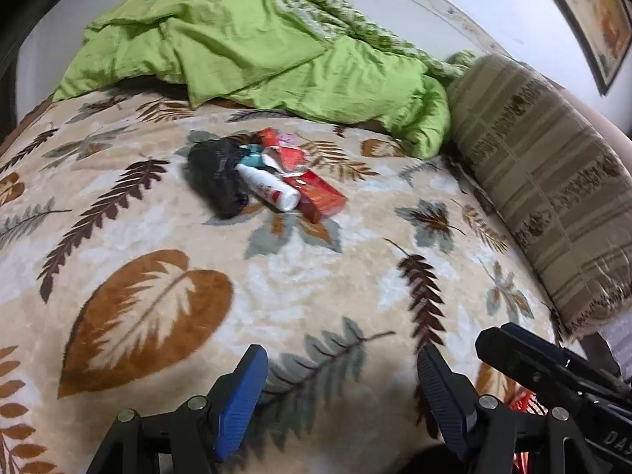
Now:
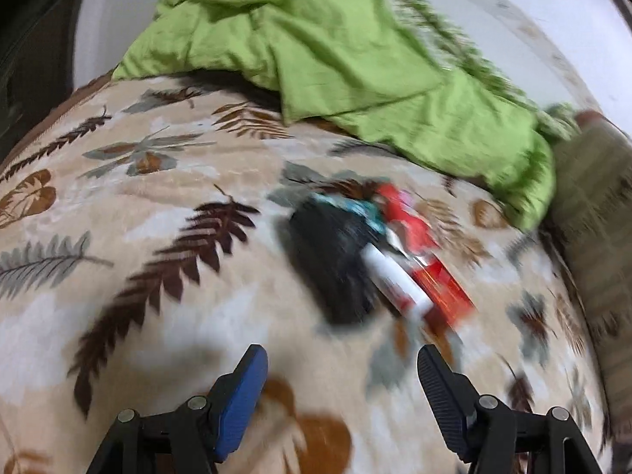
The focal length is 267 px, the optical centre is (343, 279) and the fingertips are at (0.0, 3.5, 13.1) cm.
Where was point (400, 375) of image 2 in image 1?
[276, 246]
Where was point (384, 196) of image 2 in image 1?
[261, 136]
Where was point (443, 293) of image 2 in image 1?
[313, 190]
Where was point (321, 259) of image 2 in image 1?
[207, 174]
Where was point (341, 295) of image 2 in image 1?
[220, 190]
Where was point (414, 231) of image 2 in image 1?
[289, 155]
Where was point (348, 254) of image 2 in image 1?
[223, 166]
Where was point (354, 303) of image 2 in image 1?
[229, 194]
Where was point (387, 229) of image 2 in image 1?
[263, 155]
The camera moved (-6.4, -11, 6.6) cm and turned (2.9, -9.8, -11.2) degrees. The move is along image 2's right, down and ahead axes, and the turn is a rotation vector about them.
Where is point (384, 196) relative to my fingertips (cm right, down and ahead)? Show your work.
Match in image 1: (261, 136)
Lens distortion: too large to triangulate
Depth ≈ 29.0 cm
Right of the camera ≈ 4.6 cm
Down from the camera ≈ -9.3 cm
Offset = (right, down, depth) - fingertips = (4.6, -9.3, 29.0) - (0.0, 3.5, 13.1) = (4.6, -12.8, 15.9) cm
Between the fingers? no
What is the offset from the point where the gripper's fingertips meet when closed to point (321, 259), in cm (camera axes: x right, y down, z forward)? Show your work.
Match in image 1: (207, 174)
Lens distortion: too large to triangulate
Depth ≈ 21.4 cm
Right of the camera = (x - centre x) * depth / focal length = (321 - 343) * 21.4 / 267 = -1.8 cm
Down from the camera = (y - centre y) * depth / focal length = (259 - 279) * 21.4 / 267 = -1.6 cm
Offset = (right, down, depth) - fingertips = (-1.8, -1.6, 21.4) - (0.0, 3.5, 13.1) = (-1.8, -5.1, 8.3) cm
Between the fingers? no
